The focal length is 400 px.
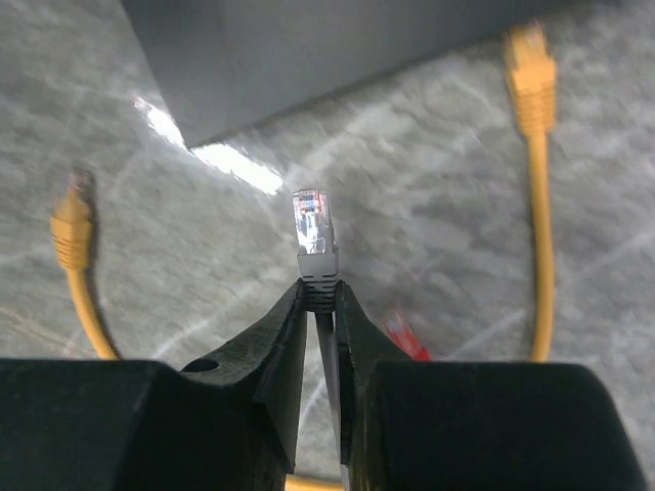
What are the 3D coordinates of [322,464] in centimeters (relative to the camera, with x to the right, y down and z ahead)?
(-0.6, 11.6, 20.9)

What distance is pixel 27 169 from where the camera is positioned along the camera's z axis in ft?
0.561

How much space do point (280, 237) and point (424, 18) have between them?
0.316ft

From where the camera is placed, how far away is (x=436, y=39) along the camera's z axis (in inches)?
4.65

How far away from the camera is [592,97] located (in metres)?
0.142

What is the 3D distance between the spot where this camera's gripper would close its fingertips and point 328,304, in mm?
7

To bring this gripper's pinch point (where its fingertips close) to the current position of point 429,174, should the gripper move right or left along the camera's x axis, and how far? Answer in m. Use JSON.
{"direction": "right", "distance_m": 0.042}

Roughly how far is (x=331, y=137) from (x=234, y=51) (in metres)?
0.047

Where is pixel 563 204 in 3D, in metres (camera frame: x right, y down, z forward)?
(0.088, -0.015, 0.155)

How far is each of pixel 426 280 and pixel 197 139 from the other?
105mm

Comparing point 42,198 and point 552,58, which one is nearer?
point 552,58

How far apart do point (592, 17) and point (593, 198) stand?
0.063 meters

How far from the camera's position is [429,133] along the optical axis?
15.1cm

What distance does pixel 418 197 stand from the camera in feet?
0.522

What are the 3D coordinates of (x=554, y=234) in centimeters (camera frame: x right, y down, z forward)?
(8.7, -0.3, 15.9)

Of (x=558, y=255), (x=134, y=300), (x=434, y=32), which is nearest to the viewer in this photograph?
(x=434, y=32)

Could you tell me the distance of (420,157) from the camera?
0.505 ft

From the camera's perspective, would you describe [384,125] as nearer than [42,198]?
Yes

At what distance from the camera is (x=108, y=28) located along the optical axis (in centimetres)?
14.9

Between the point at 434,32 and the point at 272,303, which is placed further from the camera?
the point at 272,303

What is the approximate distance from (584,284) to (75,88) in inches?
8.68

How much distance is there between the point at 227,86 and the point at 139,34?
0.031 metres

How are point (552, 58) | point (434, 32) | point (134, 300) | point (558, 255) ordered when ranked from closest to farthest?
point (434, 32) < point (552, 58) < point (558, 255) < point (134, 300)

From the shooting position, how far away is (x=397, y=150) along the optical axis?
0.506 feet

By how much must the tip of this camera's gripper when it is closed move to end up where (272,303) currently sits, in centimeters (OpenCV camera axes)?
(-2.3, 0.8, 3.2)

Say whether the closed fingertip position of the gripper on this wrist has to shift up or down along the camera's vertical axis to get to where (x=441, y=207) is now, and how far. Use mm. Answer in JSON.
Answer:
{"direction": "up", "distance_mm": 33}

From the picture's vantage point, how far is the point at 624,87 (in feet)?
0.458
